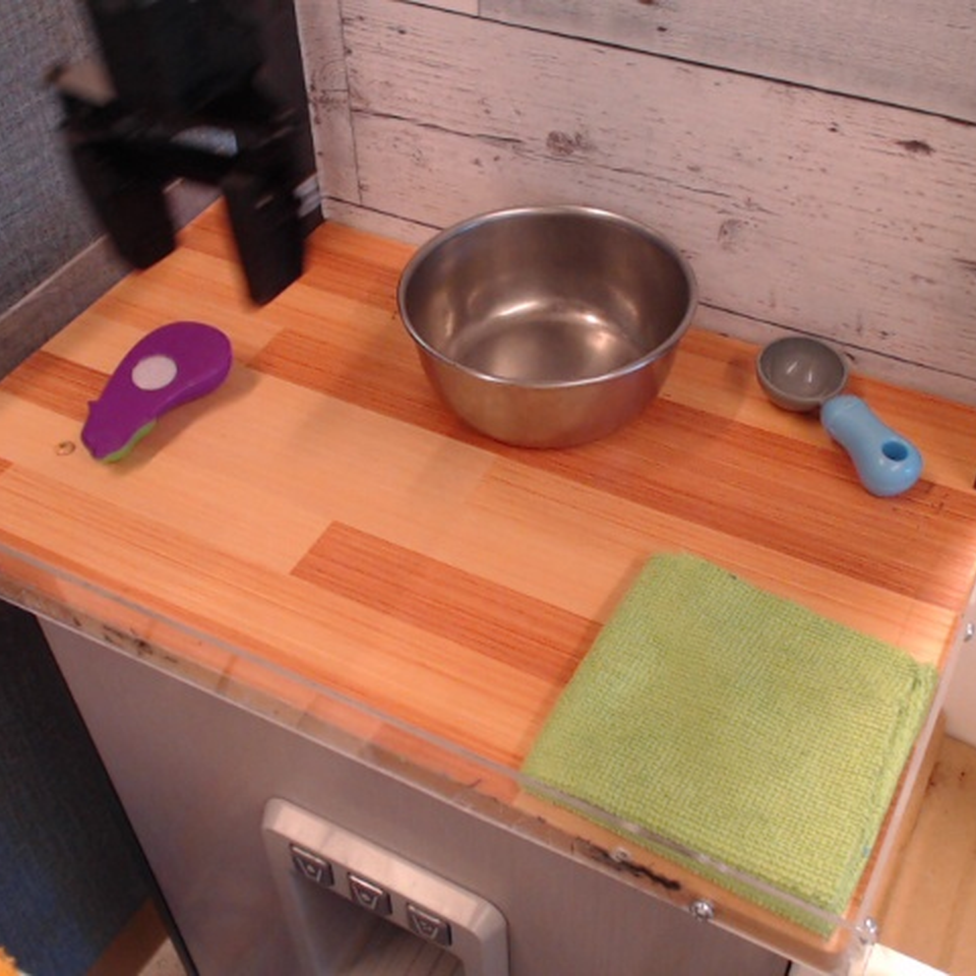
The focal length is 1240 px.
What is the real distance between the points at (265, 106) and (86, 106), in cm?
7.5
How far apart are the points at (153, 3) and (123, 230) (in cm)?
9.3
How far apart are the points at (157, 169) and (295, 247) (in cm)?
5.1
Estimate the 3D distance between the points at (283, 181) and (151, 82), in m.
0.048
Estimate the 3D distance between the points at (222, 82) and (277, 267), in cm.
6.0
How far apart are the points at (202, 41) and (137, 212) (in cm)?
7.6
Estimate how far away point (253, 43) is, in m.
0.395
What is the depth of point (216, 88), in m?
0.387
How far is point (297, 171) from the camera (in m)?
0.381
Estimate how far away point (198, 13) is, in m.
0.371
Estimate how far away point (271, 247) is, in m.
0.393
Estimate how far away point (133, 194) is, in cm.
42.6
